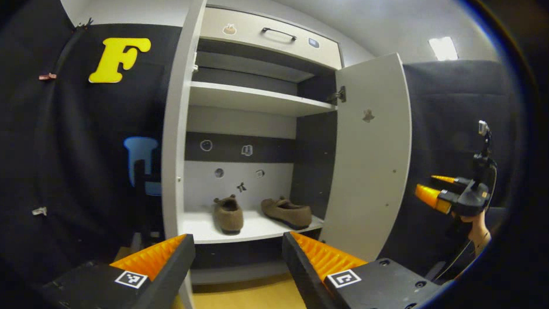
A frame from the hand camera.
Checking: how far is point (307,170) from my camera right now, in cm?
75.9 cm

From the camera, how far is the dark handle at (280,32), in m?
0.480 m

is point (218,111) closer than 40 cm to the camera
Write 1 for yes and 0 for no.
0

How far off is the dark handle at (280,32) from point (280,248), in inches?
36.5 in

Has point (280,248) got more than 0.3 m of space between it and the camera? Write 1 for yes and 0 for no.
1

